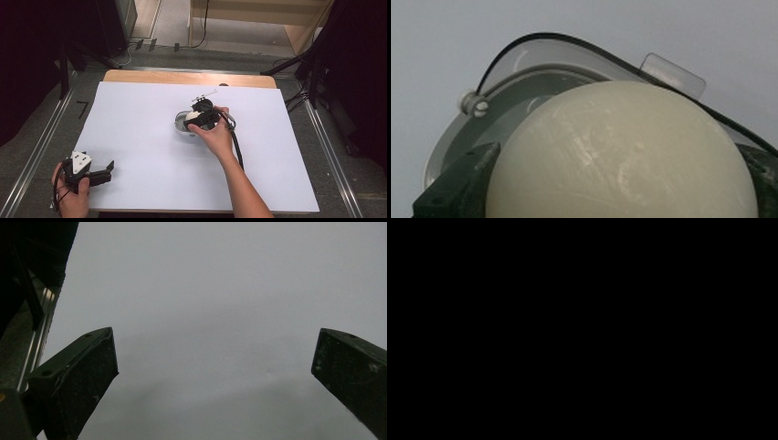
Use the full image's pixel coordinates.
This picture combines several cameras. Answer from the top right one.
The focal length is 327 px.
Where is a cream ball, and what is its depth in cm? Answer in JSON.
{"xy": [621, 208], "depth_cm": 7.0}
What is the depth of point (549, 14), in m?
0.192
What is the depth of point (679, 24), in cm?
17.8
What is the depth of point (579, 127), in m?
0.076
